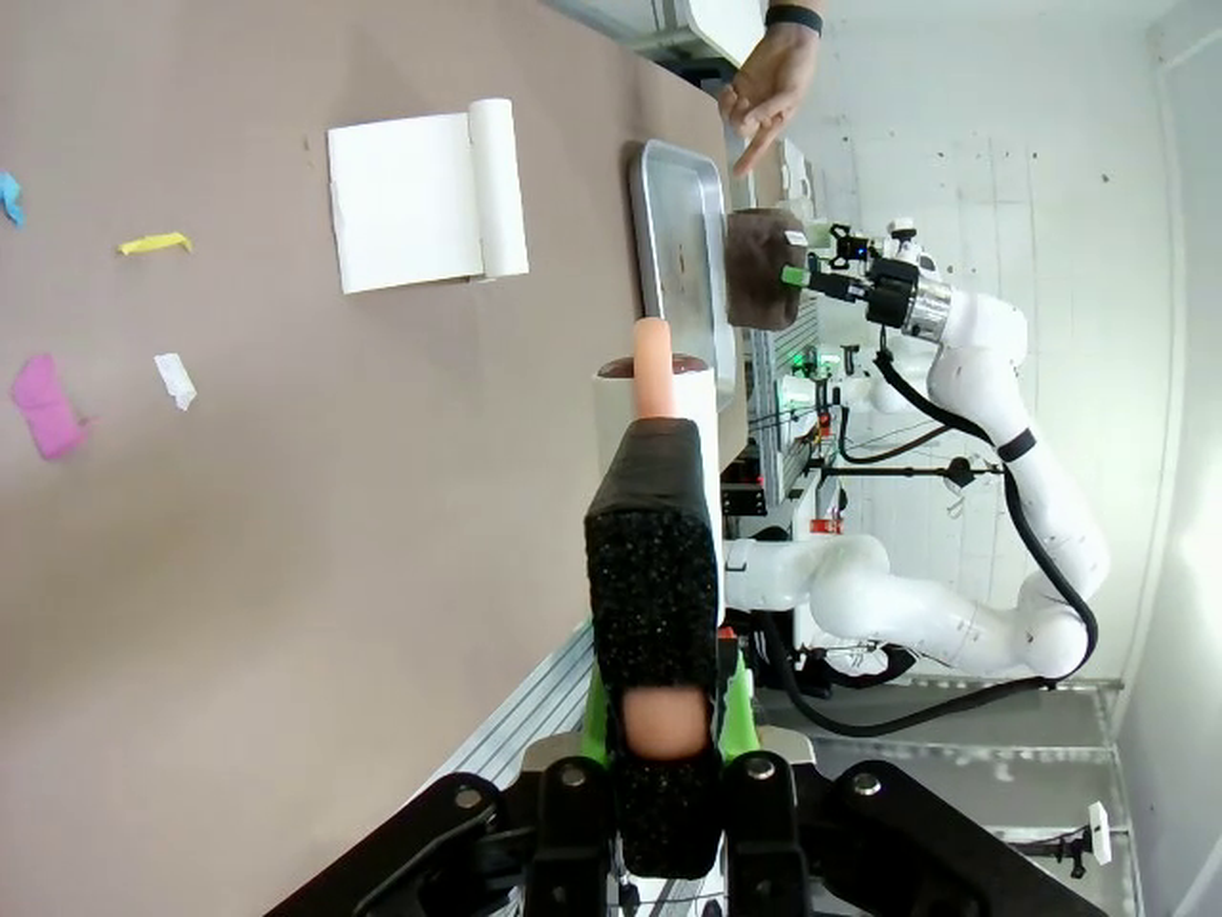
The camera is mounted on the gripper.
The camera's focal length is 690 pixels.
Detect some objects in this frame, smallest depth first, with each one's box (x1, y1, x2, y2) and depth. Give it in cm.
pink crumpled paper: [11, 353, 86, 460], 22.9 cm
yellow crumpled paper: [118, 231, 193, 256], 26.2 cm
paper towel roll: [468, 99, 529, 277], 36.7 cm
metal tray: [630, 139, 737, 411], 86.8 cm

